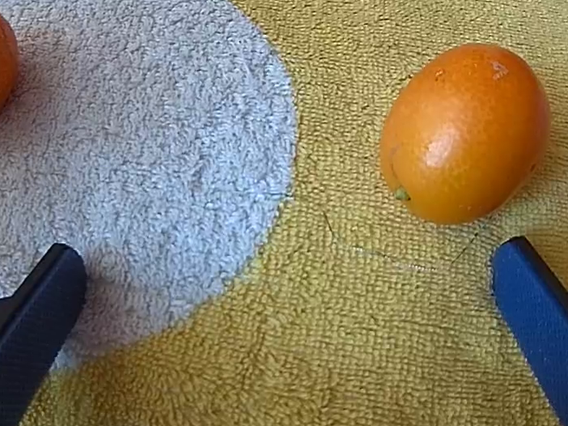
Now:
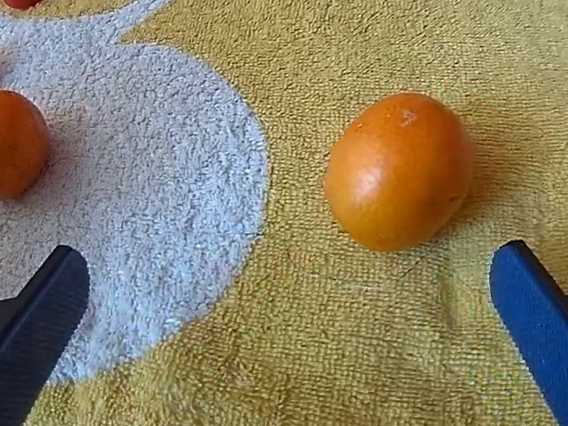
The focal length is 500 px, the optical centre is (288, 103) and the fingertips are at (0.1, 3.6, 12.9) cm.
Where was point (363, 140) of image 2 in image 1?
[447, 90]
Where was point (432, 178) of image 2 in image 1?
[521, 141]
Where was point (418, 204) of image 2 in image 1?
[506, 169]
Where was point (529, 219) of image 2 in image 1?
out of view
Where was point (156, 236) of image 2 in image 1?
[155, 191]
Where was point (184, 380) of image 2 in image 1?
[199, 376]
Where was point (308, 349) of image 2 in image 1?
[354, 338]
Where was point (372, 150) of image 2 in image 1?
[459, 102]
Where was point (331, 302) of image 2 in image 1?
[379, 282]
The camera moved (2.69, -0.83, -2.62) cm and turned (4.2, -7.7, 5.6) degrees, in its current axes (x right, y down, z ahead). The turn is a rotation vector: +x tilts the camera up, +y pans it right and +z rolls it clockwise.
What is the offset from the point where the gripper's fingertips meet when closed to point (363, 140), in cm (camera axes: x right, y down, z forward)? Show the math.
Match in image 1: (447, 90)
Lens distortion: small
Without the rotation = (447, 90) rotated by (-4.2, 7.7, -5.6) degrees = (524, 107)
Shift in x = 524 − 363 = 161 px
Pixels from centre = 524 − 288 = 236 px
Depth = (focal length × move right − pixels from centre × move ahead) ÷ shift = (500 × 2.69 − 236 × (-2.62)) ÷ 161 = (1345 − (-618.32)) ÷ 161 = 1963.32 ÷ 161 = 12.2 cm
Right of the camera = (x − centre x) × depth ÷ focal length = (363 − 288) × 12.2 ÷ 500 = 1.8 cm
Down from the camera = (y − centre y) × depth ÷ focal length = (140 − 103) × 12.2 ÷ 500 = 0.9 cm
From the fingertips = (right, down, depth) − fingertips = (1.8, 0.9, 12.2) − (0.1, 3.6, 12.9) = (1.7, -2.7, -0.7) cm
Is that point where the fingertips would close? no
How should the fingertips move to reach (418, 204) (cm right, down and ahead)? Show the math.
Match in image 1: (506, 169)
Lens distortion: large, but it has little effect on this depth
Without the rotation = (506, 169) rotated by (-4.2, 7.7, -5.6) degrees = (603, 186)
Shift in x = 603 − 418 = 185 px
Pixels from centre = 603 − 288 = 315 px
Depth = (focal length × move right − pixels from centre × move ahead) ÷ shift = (500 × 2.69 − 315 × (-2.62)) ÷ 185 = (1345 − (-825.3)) ÷ 185 = 2170.3 ÷ 185 = 11.7 cm
Right of the camera ≈ 3.2 cm
Down from the camera ≈ 2.4 cm
From the fingertips = (right, down, depth) − fingertips = (3.2, 2.4, 11.7) − (0.1, 3.6, 12.9) = (3.1, -1.2, -1.2) cm
Is that point where the fingertips would close? maybe
